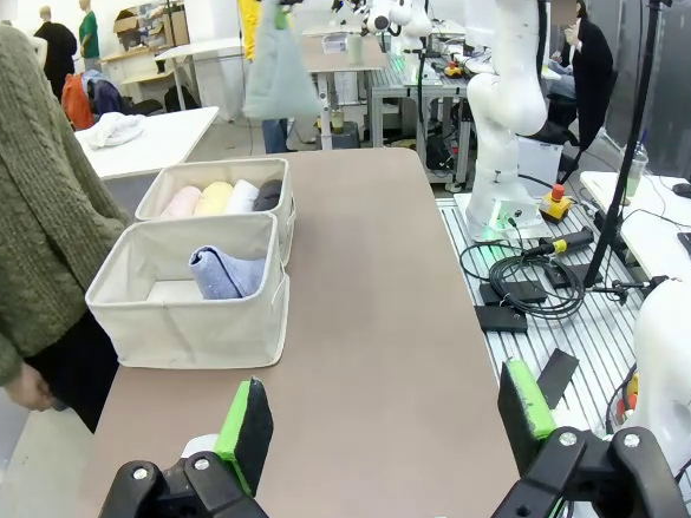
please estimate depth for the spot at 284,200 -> 767 millimetres from the camera.
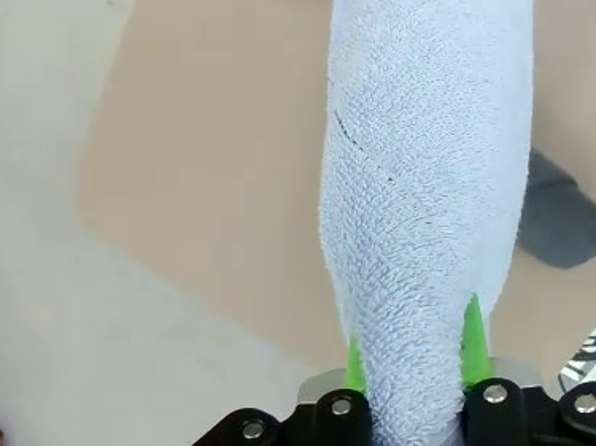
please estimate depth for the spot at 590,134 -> 494 millimetres from the camera.
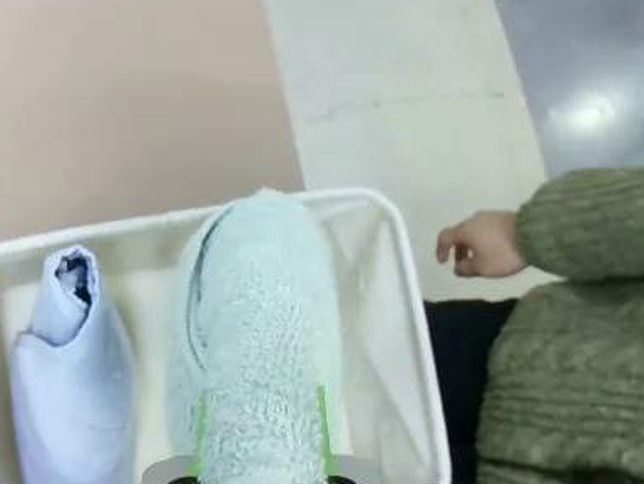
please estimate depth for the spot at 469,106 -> 1660 millimetres from the camera.
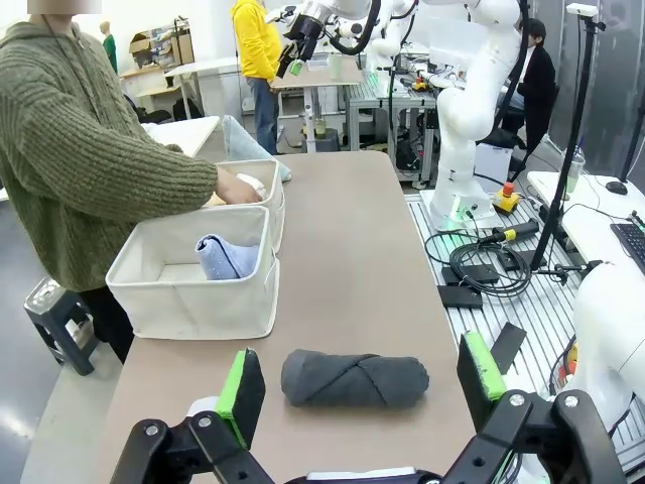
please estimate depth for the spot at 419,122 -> 2803 millimetres from the camera.
